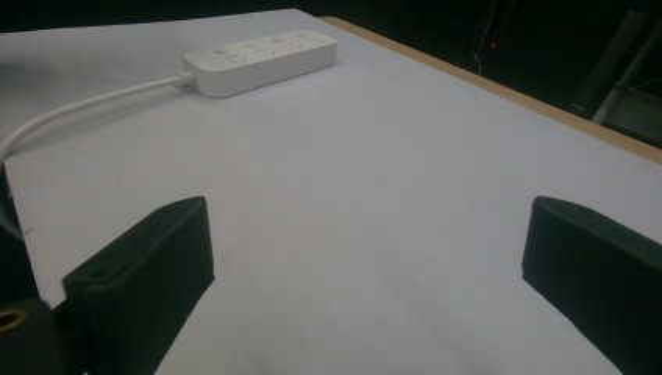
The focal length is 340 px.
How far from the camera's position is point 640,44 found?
1.24 m

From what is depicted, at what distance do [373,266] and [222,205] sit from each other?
0.378ft

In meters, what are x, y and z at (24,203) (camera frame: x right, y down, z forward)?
(-0.205, 0.011, 0.225)

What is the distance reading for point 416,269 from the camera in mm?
218

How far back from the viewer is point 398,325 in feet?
0.61

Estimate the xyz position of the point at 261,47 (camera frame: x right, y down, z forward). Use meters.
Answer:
(-0.085, -0.172, 0.418)

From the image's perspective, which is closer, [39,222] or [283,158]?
[39,222]

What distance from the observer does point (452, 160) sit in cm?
32.1

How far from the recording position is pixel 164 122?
320 millimetres

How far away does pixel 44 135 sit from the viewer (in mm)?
286

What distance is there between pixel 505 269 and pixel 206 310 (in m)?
0.19

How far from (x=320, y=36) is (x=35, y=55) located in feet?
1.15

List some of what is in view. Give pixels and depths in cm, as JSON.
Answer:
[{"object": "power strip", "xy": [259, 58], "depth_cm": 39.0}]

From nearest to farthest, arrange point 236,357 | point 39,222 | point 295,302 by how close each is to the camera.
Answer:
point 236,357 < point 295,302 < point 39,222

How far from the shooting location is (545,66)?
55.04 inches

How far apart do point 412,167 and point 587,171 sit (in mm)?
181

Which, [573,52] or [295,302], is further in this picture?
[573,52]

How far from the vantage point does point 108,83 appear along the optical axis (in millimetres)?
369
